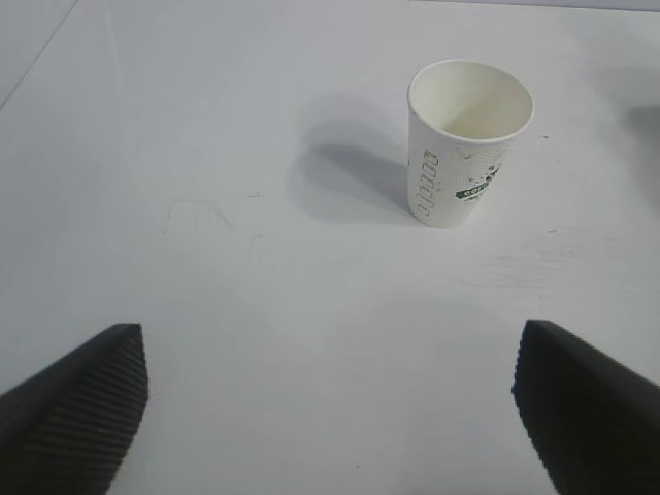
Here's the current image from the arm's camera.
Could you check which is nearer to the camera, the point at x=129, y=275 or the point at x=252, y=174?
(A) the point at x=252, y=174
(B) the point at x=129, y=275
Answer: B
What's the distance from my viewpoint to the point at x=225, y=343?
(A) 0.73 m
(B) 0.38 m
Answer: B
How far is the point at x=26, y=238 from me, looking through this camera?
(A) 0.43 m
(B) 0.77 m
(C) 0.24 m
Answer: A
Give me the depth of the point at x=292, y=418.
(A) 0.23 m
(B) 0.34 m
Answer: B
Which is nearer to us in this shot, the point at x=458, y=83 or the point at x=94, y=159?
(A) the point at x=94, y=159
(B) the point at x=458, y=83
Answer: B
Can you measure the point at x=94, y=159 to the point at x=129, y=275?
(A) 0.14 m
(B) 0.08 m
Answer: A
